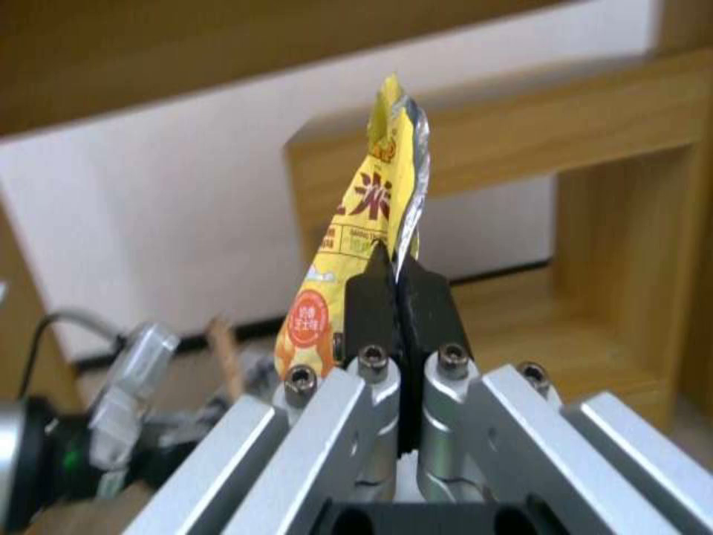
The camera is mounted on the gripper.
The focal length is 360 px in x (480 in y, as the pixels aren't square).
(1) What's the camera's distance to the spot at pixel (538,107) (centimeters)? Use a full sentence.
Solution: The z-distance from the camera to the spot at pixel (538,107) is 47.8 cm.
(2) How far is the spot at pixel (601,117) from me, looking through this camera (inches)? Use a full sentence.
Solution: The estimated depth of the spot at pixel (601,117) from the camera is 18.9 in.
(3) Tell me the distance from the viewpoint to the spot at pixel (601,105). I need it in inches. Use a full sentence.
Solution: The estimated depth of the spot at pixel (601,105) from the camera is 18.8 in.
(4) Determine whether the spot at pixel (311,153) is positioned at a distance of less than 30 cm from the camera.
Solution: No.
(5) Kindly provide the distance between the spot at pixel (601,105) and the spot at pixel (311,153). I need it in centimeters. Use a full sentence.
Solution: The direct distance between the spot at pixel (601,105) and the spot at pixel (311,153) works out to 39.1 cm.
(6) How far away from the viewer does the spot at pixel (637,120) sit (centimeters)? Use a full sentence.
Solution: In camera coordinates, the spot at pixel (637,120) has a depth of 48.2 cm.
